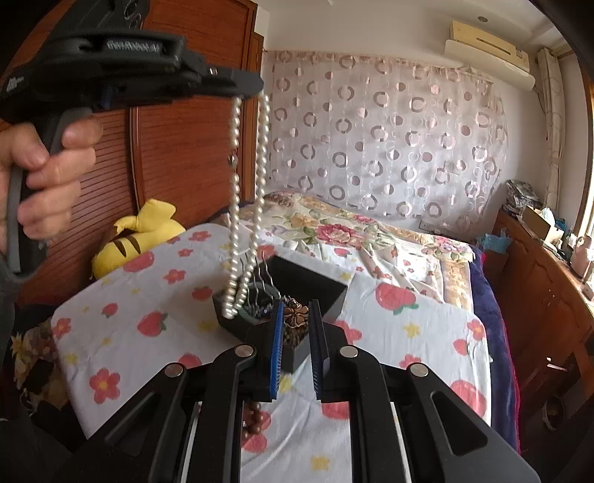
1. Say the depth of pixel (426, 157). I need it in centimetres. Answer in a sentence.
The estimated depth of pixel (426, 157) from the camera is 160.0 centimetres.
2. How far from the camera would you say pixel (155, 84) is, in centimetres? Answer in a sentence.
Measured from the camera, pixel (155, 84) is 10.8 centimetres away.
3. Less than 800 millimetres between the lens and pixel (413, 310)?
Yep.
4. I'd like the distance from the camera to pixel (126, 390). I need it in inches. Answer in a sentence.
The camera is separated from pixel (126, 390) by 7.0 inches.
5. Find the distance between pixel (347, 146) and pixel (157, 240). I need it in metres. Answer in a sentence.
Taking depth into account, pixel (347, 146) and pixel (157, 240) are 1.758 metres apart.
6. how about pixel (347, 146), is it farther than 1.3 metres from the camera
Yep.
